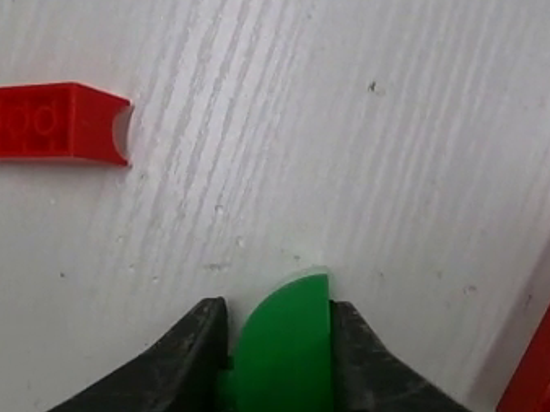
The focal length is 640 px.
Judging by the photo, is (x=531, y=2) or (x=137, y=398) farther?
(x=531, y=2)

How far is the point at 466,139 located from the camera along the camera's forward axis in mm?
150

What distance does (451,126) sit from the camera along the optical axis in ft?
0.493

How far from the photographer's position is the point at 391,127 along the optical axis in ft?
0.495

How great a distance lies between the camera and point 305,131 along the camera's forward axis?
15.2 centimetres

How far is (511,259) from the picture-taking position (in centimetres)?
14.8

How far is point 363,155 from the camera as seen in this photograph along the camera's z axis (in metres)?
0.151

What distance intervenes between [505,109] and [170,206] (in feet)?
0.271

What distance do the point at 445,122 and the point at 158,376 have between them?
0.091 meters

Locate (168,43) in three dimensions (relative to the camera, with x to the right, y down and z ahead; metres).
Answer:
(-0.025, -0.038, 0.155)

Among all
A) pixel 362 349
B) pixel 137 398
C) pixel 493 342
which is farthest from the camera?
pixel 493 342

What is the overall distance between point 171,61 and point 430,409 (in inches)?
4.15

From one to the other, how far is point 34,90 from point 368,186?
0.077m

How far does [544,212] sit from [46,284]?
12.0cm

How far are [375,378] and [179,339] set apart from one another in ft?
0.128

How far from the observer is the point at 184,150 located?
0.503 ft

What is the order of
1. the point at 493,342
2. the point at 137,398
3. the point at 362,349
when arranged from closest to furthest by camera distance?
the point at 137,398 < the point at 362,349 < the point at 493,342

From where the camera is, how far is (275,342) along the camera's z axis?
13.0cm

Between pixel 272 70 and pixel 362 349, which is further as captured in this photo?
pixel 272 70

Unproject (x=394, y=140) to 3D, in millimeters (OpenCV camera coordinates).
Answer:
(28, -15, 151)

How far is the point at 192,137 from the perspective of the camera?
15.3cm

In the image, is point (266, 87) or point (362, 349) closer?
point (362, 349)

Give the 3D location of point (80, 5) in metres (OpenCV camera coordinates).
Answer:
(-0.046, -0.047, 0.156)
